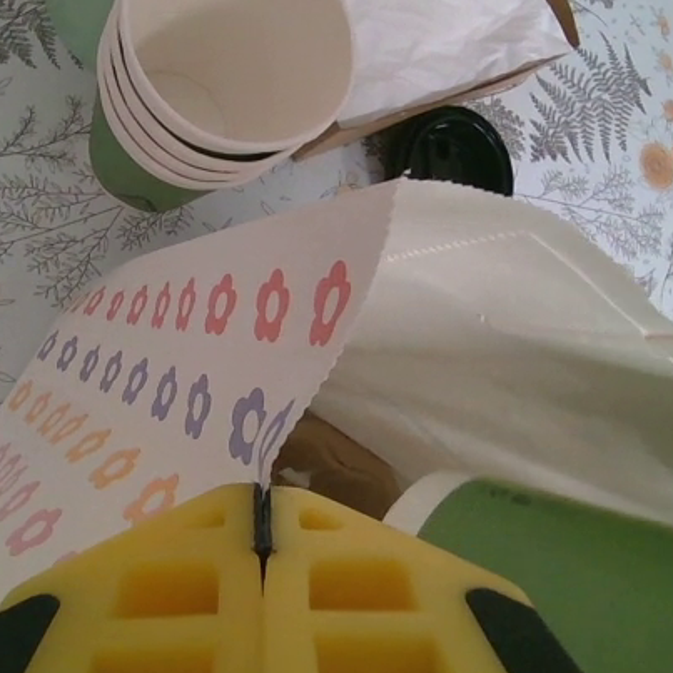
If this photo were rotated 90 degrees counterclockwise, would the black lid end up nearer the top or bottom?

Top.

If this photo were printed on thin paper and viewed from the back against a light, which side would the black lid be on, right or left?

Left.

